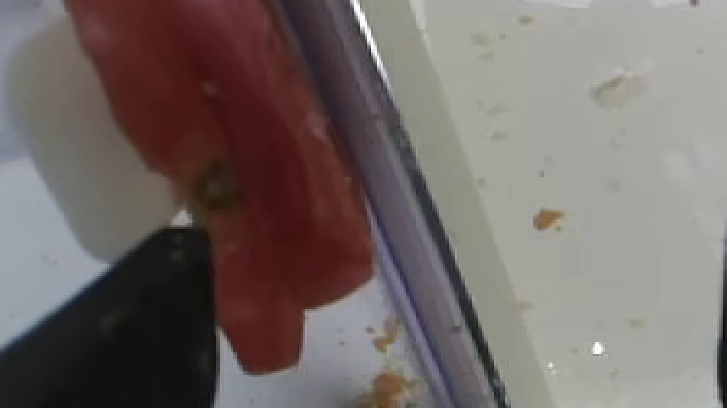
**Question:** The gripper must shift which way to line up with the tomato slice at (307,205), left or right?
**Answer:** Left, I think.

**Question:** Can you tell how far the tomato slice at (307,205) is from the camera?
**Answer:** Estimated at 150 mm.

